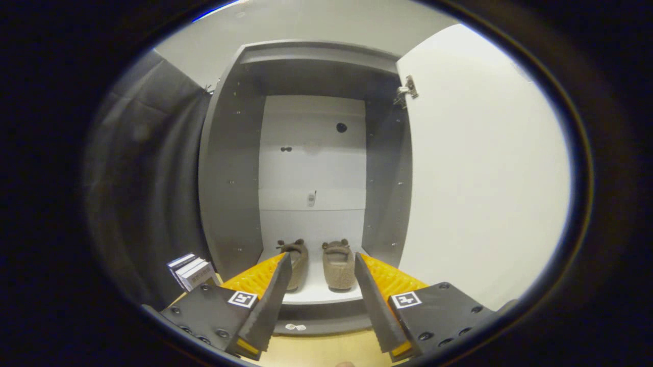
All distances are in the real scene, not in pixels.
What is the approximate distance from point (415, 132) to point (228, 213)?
1.225 ft

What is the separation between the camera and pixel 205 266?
0.380 meters

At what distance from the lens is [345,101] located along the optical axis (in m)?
0.497

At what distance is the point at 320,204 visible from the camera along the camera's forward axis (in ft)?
1.718

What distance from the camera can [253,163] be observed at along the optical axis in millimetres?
414

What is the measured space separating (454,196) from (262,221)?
0.514 meters

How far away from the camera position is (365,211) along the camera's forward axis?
1.781 ft

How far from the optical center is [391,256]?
352 millimetres

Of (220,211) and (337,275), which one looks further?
(337,275)

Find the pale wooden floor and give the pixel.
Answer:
[327, 349]

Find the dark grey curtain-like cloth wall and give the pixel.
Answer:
(148,204)

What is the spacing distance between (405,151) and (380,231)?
0.246m

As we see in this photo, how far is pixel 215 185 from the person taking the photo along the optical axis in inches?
7.90

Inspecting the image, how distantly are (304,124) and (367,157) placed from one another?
0.778 feet

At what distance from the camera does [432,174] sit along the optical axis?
227mm

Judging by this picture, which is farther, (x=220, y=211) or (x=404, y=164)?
(x=404, y=164)

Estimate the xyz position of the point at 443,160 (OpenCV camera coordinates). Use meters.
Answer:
(0.164, -0.050, 0.200)

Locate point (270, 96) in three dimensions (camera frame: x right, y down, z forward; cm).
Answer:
(-19.8, -35.5, 44.2)

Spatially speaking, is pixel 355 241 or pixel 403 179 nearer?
pixel 403 179
